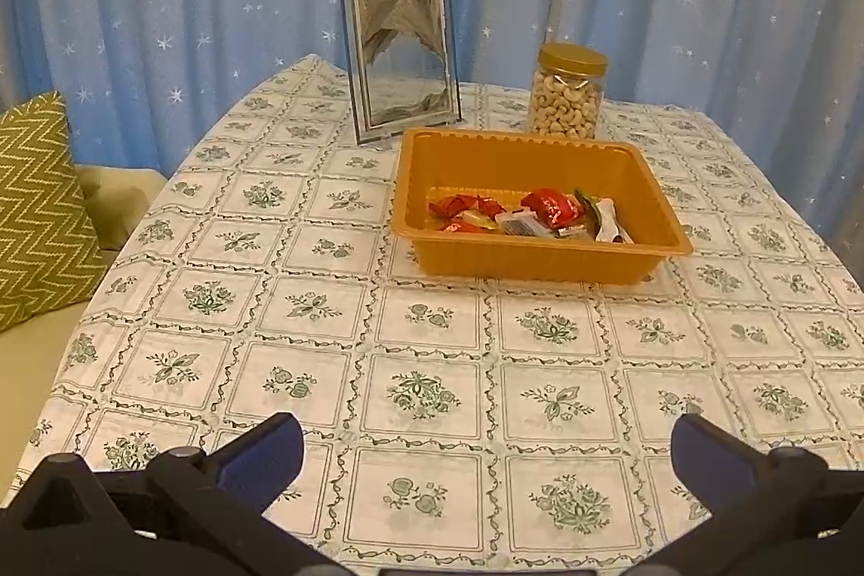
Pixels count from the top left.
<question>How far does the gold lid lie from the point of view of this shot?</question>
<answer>The gold lid has a depth from the camera of 69.3 cm.</answer>
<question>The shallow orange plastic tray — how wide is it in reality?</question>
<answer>The shallow orange plastic tray measures 27.3 cm across.</answer>
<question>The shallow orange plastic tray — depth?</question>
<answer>From the lens, the shallow orange plastic tray is about 63.4 cm away.</answer>
